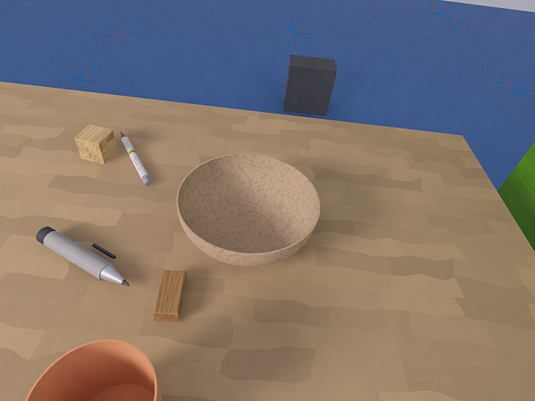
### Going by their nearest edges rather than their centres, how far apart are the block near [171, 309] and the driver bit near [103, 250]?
6.1 centimetres

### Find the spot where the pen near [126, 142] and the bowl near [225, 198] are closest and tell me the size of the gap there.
7.8 centimetres

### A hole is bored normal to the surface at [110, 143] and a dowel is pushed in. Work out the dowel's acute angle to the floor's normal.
90°

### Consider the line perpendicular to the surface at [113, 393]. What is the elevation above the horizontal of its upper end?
90°

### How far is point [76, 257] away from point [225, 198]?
17.4 centimetres

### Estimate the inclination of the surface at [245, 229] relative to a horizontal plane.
0°

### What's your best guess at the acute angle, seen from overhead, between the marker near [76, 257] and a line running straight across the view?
28°

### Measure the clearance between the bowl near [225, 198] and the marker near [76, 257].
7.3 centimetres

